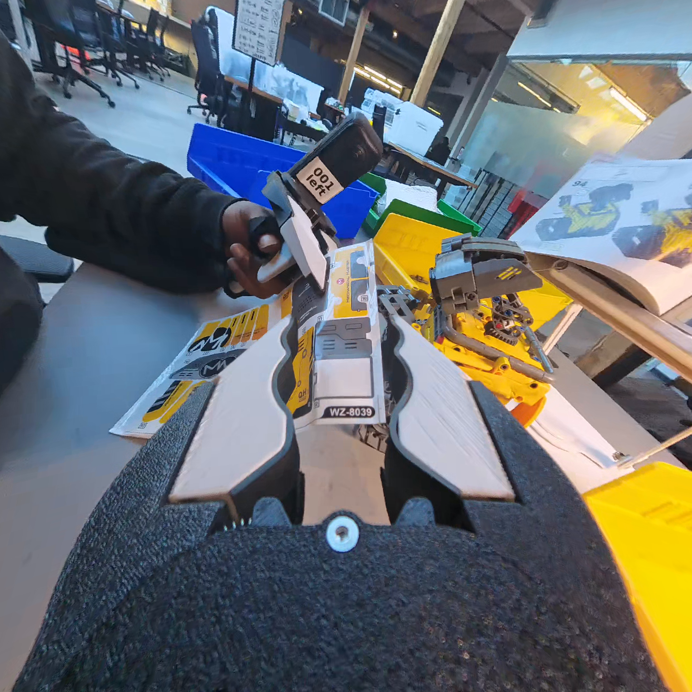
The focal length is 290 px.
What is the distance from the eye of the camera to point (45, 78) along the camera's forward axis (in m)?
3.065

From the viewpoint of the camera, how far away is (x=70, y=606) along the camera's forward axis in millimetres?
46

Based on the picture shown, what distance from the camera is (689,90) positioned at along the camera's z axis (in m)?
3.007

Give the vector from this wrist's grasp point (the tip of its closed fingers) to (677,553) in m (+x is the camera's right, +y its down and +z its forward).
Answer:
(0.285, 0.193, 0.097)

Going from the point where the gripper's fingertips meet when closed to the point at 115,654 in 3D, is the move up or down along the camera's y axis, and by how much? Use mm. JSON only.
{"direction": "down", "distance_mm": 56}

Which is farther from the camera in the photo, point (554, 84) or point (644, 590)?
point (554, 84)

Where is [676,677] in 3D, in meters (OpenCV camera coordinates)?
(0.174, 0.175, 0.153)

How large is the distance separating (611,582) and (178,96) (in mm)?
6632

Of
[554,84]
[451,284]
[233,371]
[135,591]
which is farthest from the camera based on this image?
[554,84]

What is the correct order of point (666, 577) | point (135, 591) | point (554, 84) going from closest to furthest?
point (135, 591)
point (666, 577)
point (554, 84)

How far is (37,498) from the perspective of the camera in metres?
0.155

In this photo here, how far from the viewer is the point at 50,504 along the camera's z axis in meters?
0.155

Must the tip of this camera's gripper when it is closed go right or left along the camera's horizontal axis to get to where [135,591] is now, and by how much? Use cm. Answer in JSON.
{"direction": "left", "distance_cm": 3.3}

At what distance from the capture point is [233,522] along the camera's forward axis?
0.209 ft

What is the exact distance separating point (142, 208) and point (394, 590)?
355 millimetres

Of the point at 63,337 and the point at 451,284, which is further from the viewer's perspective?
the point at 63,337

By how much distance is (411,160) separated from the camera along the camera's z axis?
3.258 metres

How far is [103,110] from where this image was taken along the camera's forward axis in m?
3.013

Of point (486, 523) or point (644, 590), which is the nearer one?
point (486, 523)

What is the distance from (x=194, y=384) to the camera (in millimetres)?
219

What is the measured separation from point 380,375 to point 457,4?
5907mm

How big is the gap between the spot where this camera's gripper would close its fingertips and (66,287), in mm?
285

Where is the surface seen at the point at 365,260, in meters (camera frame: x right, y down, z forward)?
(0.013, -0.058, 0.198)

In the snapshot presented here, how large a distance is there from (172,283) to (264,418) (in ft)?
0.969

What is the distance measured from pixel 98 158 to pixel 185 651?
393mm

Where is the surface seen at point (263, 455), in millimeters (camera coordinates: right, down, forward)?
(-20, 26, 69)

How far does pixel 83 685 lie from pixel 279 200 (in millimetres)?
242
